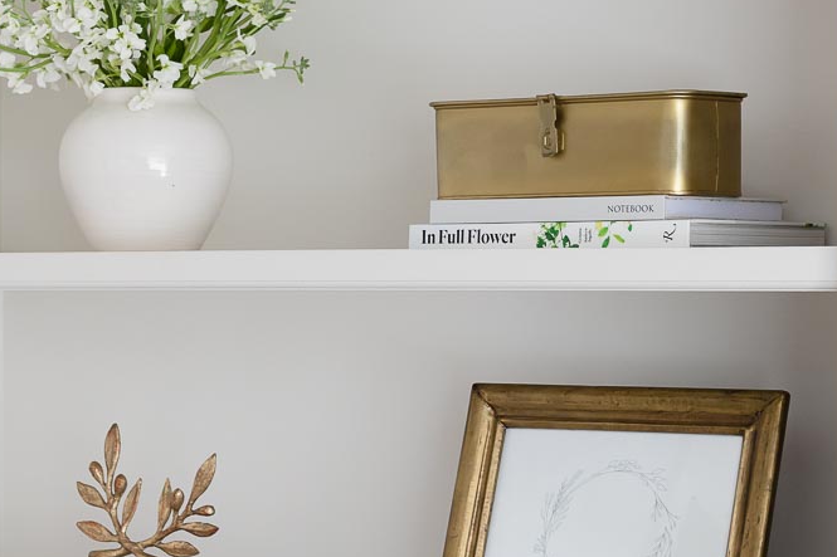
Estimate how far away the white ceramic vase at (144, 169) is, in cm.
230.3
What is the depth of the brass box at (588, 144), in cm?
203.1
